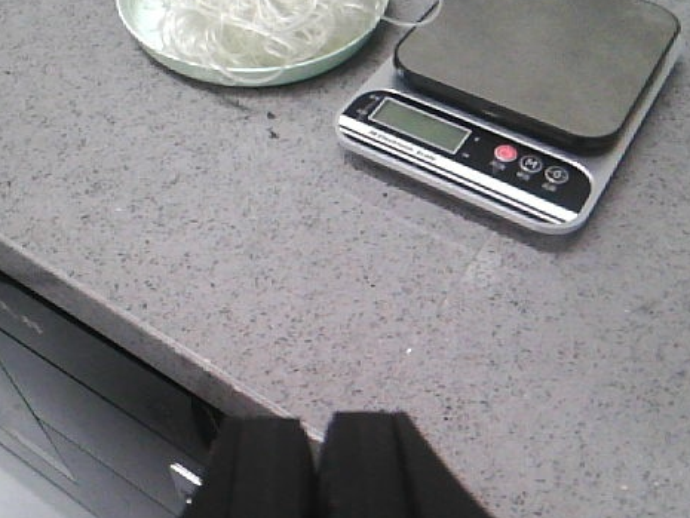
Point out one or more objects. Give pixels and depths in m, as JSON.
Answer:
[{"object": "scale", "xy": [520, 83], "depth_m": 0.421}]

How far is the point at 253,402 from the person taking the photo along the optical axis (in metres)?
0.333

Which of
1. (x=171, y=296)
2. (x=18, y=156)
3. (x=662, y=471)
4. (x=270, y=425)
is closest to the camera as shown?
(x=270, y=425)

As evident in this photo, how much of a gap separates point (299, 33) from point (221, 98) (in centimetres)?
6.3

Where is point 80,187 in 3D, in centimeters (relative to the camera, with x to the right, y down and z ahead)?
(-14.8, -4.0, 40.4)

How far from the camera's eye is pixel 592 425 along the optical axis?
0.332 metres

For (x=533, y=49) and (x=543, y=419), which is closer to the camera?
(x=543, y=419)

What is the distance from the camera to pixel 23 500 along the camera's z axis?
3.779ft

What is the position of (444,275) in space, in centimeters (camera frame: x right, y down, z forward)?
(5.1, 0.8, 37.9)

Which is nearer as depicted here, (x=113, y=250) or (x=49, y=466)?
(x=113, y=250)

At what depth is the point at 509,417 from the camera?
331mm

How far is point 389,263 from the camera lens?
15.05 inches

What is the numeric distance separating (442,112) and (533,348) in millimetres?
148

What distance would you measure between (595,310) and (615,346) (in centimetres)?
2.1

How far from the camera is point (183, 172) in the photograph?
1.363ft

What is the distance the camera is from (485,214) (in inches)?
16.03

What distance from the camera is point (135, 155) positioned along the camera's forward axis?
0.422 m

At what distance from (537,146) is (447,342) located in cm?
12.8
